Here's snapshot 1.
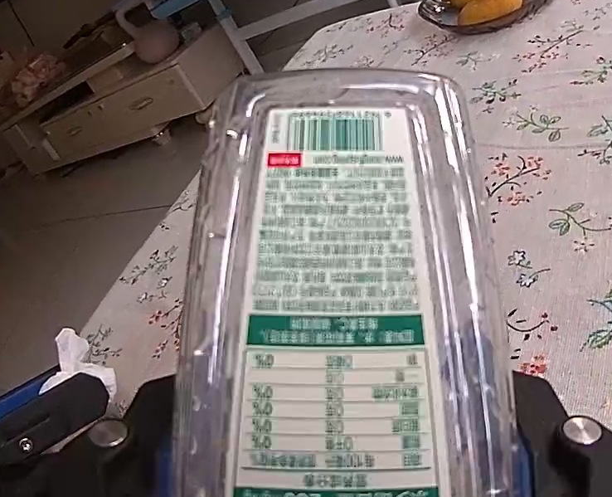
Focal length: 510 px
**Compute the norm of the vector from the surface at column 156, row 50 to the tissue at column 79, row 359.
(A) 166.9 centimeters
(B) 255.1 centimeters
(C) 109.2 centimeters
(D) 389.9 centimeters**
A

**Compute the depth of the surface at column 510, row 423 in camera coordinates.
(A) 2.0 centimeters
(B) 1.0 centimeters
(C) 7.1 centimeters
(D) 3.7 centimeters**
C

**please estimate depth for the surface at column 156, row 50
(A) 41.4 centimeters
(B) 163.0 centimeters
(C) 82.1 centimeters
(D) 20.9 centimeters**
B

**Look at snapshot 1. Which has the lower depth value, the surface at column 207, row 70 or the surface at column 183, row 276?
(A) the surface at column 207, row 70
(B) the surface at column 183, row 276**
B

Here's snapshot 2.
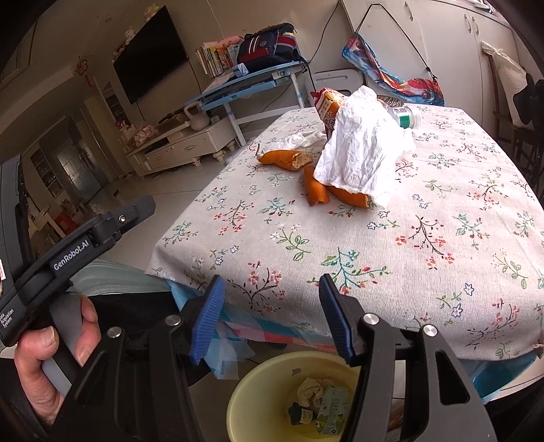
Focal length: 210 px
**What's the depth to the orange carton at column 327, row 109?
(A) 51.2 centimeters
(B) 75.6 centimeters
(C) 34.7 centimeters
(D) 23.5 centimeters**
D

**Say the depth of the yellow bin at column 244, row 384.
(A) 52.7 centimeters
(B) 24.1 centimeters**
B

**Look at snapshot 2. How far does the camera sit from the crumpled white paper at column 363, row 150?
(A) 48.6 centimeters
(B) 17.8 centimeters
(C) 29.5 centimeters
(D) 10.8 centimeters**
B

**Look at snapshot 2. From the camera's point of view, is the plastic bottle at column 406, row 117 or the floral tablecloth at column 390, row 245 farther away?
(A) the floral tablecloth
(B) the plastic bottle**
B

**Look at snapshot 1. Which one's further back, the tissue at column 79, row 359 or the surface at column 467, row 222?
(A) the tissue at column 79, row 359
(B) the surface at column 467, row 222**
A

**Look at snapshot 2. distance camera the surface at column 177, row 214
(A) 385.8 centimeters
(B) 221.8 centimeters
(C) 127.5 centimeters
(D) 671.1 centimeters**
C

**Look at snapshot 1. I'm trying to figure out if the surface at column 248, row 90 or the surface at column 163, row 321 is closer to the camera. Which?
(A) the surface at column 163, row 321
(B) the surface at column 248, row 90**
B

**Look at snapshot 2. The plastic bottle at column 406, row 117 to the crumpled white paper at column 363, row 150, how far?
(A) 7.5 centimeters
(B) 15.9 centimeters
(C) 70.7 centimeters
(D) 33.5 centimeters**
B

